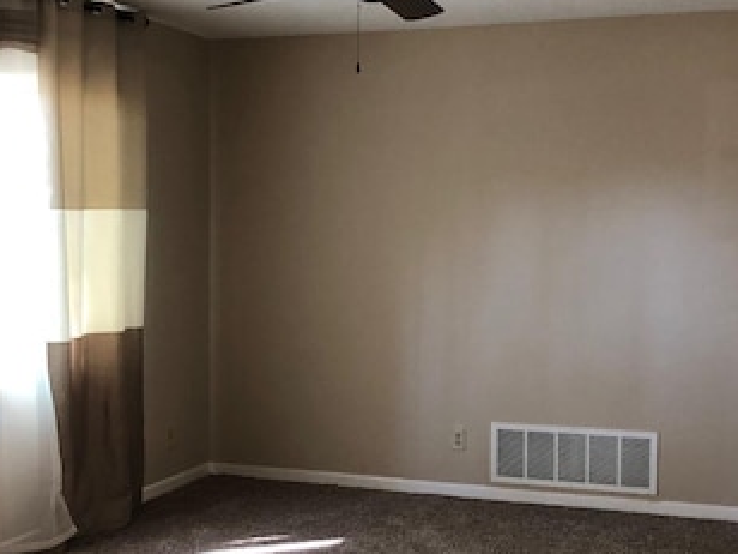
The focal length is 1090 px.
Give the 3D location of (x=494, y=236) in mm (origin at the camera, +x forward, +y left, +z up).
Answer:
(5803, -663, 214)

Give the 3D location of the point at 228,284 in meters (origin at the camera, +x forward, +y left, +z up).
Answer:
(6.28, 0.82, -0.04)

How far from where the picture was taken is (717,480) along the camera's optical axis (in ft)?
17.9

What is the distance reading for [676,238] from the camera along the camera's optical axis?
18.0 feet

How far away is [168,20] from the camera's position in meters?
5.67

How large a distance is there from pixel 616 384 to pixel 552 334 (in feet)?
1.36

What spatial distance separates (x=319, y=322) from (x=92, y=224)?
1622 millimetres

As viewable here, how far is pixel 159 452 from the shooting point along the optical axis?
579 cm

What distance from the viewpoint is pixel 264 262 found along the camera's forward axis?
621 centimetres

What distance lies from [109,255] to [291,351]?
4.85ft

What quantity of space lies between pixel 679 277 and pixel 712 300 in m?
0.20

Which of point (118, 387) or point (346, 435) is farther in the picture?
point (346, 435)

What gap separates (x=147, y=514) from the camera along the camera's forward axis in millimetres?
5347

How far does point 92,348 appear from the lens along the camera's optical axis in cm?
495

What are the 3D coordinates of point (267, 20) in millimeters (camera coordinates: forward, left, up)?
(5654, 532, 1329)

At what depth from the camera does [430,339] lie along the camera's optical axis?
5.94 metres

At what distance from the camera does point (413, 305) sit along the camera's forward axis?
5965 mm

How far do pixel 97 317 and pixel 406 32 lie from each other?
2284mm

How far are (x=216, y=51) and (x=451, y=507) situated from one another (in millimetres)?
2876

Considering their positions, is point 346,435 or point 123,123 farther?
point 346,435
